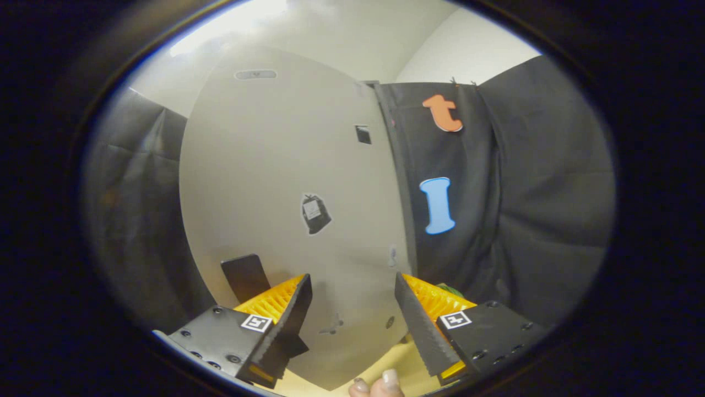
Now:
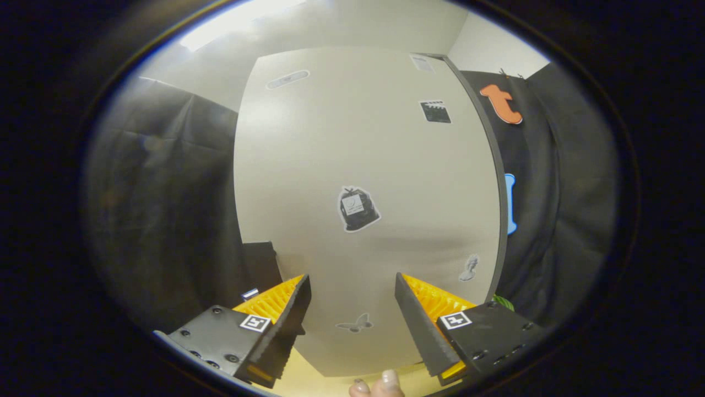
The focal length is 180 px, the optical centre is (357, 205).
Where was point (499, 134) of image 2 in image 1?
[435, 143]
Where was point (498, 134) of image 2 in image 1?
[434, 142]
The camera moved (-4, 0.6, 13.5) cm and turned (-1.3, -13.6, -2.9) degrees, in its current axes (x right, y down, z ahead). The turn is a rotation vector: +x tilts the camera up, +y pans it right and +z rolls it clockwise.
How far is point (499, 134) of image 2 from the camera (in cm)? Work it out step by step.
In image 1: (435, 143)
Lens distortion: too large to triangulate
Estimated depth ≈ 57.8 cm
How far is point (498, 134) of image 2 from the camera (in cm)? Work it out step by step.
In image 1: (434, 142)
Lens distortion: too large to triangulate
Estimated depth ≈ 57.9 cm
